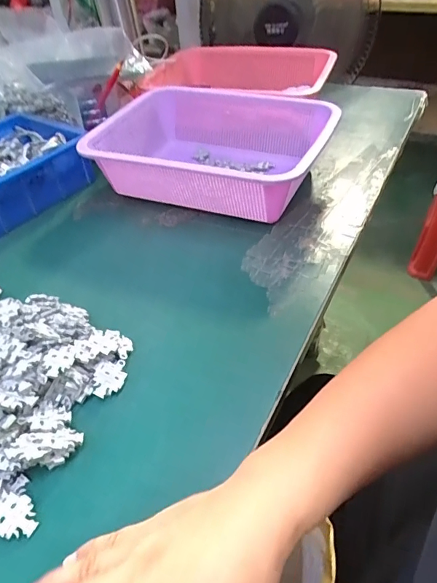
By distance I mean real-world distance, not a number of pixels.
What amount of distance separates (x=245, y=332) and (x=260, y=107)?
0.35 m

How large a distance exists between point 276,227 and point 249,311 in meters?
0.14

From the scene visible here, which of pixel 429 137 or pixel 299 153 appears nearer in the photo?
pixel 299 153

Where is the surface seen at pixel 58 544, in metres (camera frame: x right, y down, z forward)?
(-0.105, 0.166, 0.282)

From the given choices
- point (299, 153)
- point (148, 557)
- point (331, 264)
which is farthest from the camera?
point (299, 153)

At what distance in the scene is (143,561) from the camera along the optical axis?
232 millimetres

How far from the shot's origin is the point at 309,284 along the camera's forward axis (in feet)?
1.47

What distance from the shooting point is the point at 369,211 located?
538mm

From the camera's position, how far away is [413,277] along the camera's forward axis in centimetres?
148.5

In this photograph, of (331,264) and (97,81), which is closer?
(331,264)

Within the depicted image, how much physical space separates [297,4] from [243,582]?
2.865ft

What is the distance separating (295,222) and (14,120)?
0.45m

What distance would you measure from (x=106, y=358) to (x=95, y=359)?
10 millimetres

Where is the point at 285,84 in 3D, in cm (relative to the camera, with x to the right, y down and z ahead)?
(12.5, -38.6, 80.3)

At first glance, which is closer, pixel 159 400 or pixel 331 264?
pixel 159 400

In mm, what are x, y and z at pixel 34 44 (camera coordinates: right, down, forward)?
(-292, -391, 684)

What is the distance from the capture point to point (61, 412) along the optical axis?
1.130ft

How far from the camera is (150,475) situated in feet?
1.04

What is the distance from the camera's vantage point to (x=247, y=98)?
1.997 ft

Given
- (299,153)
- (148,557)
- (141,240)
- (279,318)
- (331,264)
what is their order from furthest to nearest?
(299,153) > (141,240) > (331,264) > (279,318) > (148,557)

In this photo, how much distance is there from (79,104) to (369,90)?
54.8 cm

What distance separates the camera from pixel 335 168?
0.61 meters

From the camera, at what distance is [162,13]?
158.7 cm
